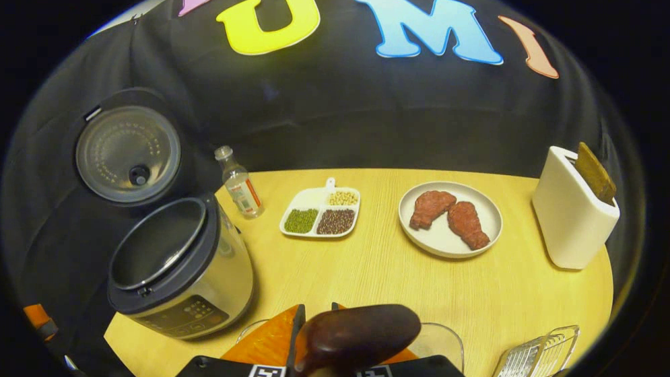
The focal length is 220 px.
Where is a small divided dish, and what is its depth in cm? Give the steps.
Position in the image: (312, 198)
Edges: (288, 206), (359, 208)
Size in the image = sqrt((359 - 288)^2 + (208 - 206)^2) = 71 px
Actual size ≈ 16.6 cm
Distance from the camera = focal length * actual size / size in the image = 220 * 16.6 / 71 = 51.4 cm
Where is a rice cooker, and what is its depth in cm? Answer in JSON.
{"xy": [180, 275], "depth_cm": 19.7}
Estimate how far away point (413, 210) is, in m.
0.442
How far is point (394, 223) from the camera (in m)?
0.419
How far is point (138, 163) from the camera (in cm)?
28.3
